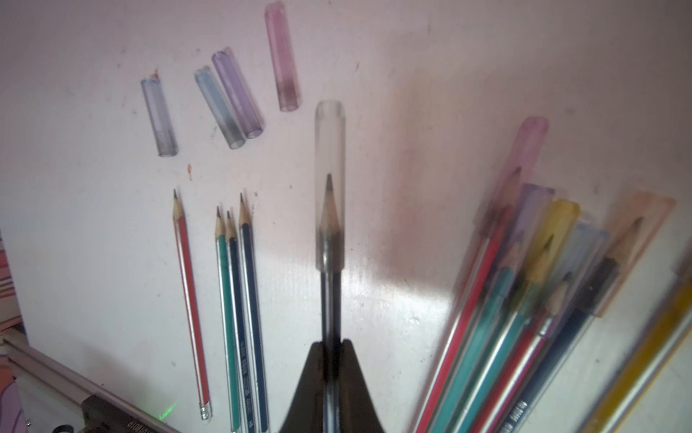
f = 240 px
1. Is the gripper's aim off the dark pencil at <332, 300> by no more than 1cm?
no
